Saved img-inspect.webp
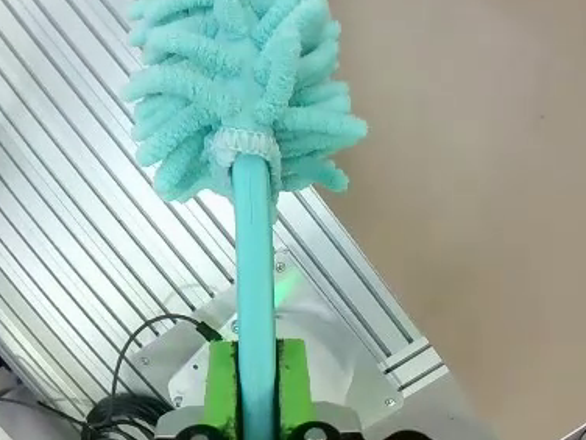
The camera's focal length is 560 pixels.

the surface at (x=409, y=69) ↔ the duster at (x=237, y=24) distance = 28.9 cm
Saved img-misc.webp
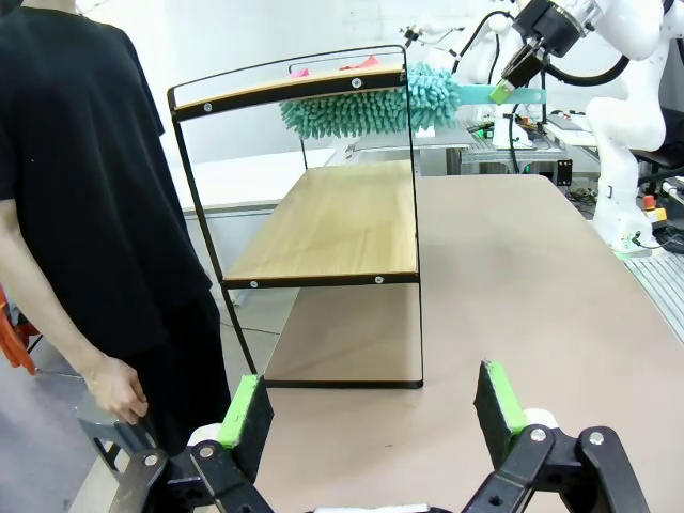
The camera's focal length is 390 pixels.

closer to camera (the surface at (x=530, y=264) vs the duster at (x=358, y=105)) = The duster at (x=358, y=105)
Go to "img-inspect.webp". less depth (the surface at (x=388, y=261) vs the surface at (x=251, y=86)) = The surface at (x=251, y=86)
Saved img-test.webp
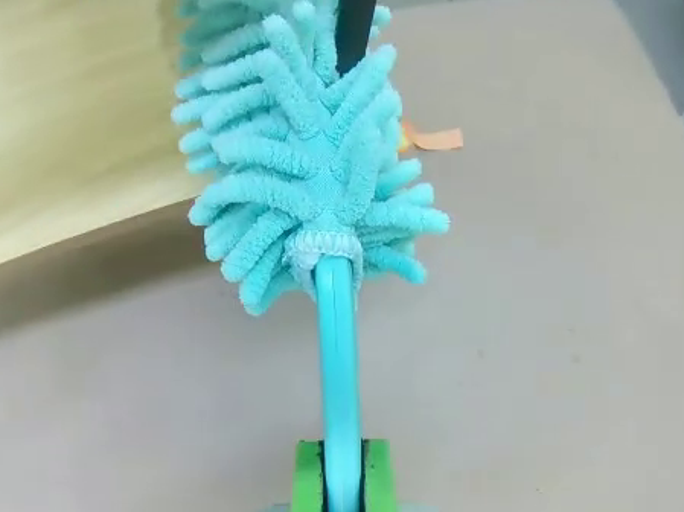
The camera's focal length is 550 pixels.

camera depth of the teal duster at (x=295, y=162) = 14.2 cm
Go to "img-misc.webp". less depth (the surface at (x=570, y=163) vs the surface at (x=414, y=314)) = The surface at (x=414, y=314)
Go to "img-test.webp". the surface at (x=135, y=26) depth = 25.9 cm
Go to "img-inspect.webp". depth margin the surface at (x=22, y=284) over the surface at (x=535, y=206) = 22.3 cm
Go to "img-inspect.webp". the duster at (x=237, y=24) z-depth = 14.3 cm
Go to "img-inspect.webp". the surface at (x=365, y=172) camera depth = 43.2 cm
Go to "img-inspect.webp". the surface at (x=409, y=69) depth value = 40.7 cm
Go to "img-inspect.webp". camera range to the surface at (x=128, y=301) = 64.1 cm
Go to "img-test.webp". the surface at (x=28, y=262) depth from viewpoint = 22.9 cm
